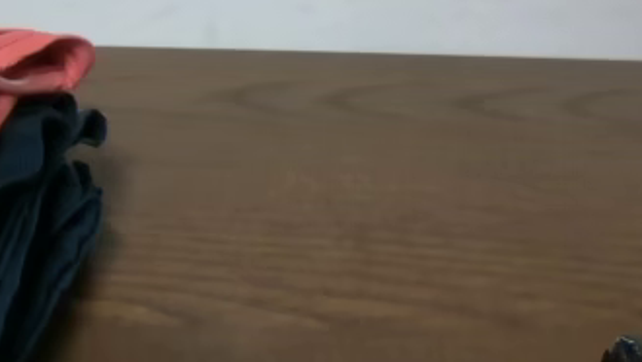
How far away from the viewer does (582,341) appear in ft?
1.076

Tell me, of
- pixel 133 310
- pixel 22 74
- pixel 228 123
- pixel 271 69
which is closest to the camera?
pixel 22 74

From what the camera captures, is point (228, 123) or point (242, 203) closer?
point (242, 203)

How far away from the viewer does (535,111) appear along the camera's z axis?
53.3 cm

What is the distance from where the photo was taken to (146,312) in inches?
12.87

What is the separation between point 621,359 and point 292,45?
1.792ft

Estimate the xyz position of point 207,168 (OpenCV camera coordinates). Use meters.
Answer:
(-0.080, -0.009, 0.439)

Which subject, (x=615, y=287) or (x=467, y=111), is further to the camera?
(x=467, y=111)

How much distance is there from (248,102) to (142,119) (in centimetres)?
8.7

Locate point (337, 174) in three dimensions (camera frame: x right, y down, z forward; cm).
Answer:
(1.1, -0.5, 44.1)

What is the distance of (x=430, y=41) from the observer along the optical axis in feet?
2.016

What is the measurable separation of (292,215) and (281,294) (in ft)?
0.229

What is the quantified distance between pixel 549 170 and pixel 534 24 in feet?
0.693

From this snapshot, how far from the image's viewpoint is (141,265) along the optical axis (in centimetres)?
35.5

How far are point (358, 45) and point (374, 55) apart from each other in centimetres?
1.8

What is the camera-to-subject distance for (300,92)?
0.543 metres

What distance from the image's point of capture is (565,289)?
0.358 m

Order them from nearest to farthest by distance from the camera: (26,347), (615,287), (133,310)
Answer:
(26,347), (133,310), (615,287)

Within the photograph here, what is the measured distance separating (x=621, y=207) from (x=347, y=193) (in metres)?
0.183

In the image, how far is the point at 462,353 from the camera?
31.7cm

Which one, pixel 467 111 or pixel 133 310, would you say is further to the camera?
pixel 467 111

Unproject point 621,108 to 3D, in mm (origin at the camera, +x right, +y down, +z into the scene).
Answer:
(259, -63, 548)

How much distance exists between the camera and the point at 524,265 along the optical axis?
37.4 centimetres
